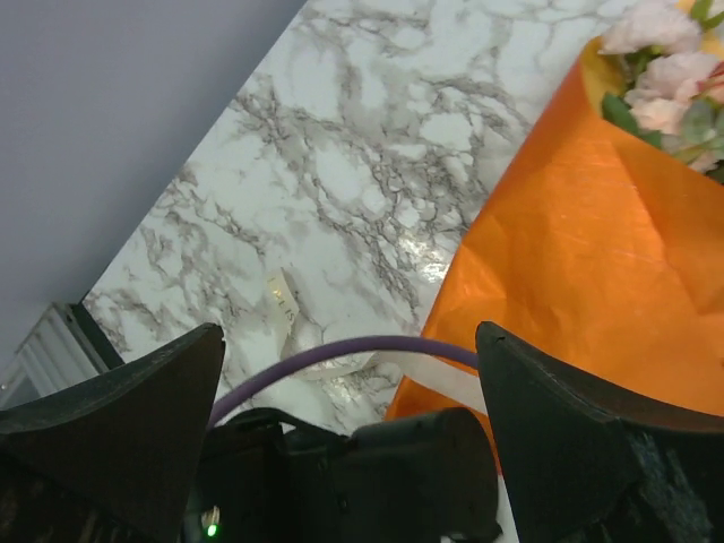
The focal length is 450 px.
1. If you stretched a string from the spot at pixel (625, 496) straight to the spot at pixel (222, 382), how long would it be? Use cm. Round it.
49 cm
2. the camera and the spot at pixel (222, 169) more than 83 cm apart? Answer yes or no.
no
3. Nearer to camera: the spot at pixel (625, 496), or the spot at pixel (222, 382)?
the spot at pixel (625, 496)
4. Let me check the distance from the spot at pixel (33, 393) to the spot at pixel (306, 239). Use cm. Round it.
45 cm
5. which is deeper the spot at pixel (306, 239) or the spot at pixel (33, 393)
the spot at pixel (33, 393)
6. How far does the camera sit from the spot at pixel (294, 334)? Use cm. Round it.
48 cm
